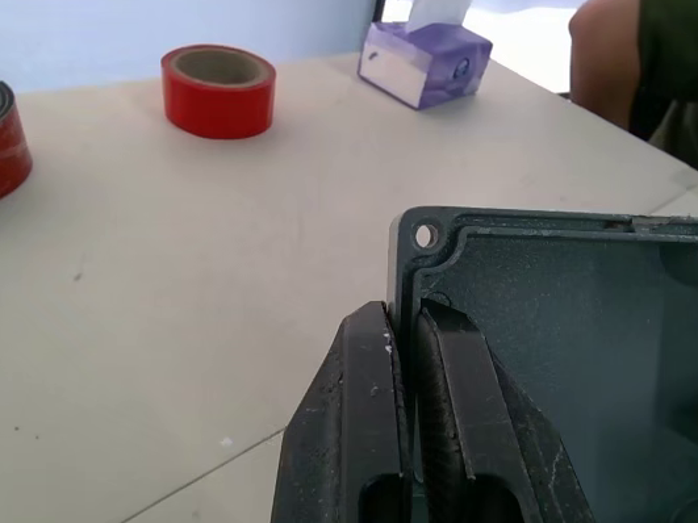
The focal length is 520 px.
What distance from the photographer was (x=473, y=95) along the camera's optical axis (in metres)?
0.645

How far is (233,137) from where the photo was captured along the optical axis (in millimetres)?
449

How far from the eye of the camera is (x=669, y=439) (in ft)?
0.358

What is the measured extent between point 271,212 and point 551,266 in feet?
0.993

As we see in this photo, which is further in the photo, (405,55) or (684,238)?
(405,55)

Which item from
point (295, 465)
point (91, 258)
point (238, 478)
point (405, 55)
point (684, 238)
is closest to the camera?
point (295, 465)

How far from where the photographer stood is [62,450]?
0.751 ft

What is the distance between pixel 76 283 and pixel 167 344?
77mm

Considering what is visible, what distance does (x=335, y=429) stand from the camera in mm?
63

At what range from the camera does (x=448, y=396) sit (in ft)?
0.213

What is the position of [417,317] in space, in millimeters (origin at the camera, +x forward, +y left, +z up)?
(89, -12, -10)

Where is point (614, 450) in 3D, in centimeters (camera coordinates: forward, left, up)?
(10.8, -5.7, -4.0)

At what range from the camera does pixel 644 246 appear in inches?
4.18

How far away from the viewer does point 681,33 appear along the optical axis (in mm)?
720

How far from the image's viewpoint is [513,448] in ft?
0.195

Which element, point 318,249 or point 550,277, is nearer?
point 550,277

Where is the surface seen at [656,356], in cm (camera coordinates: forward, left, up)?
(10.9, -6.6, -2.1)

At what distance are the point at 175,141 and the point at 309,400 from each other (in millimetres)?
424

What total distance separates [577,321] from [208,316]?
0.237 metres

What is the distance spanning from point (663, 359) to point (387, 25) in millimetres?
507

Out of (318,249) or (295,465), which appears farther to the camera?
(318,249)

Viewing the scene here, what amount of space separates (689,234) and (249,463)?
0.205 m

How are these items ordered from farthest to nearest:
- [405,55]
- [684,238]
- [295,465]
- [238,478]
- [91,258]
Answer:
1. [405,55]
2. [91,258]
3. [238,478]
4. [684,238]
5. [295,465]
